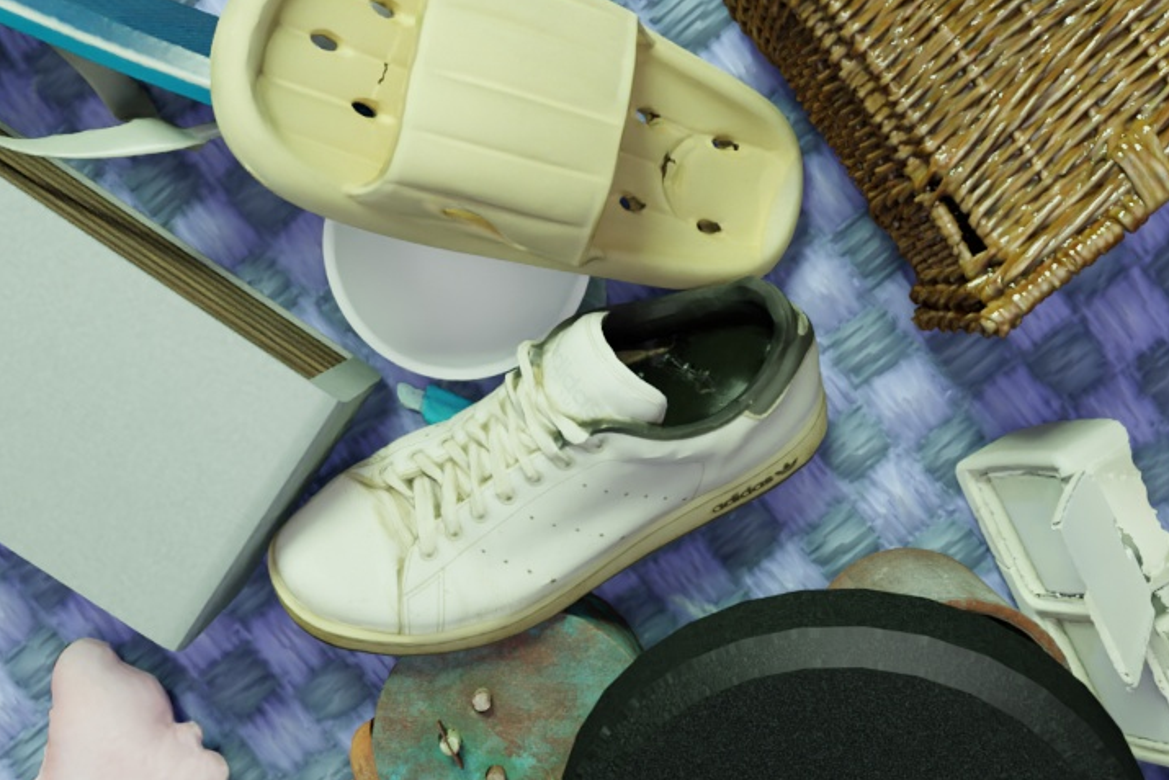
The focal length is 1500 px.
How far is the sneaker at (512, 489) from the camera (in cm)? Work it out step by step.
Opposite edges: (294, 620), (808, 320)
Real size across the line of sight ≈ 23.3 cm
Size in pixels = √((808 - 294)² + (620 - 320)²) = 595 px
Depth = focal length × real size / size in pixels = 1500 × 23.3 / 595 = 58.7 cm
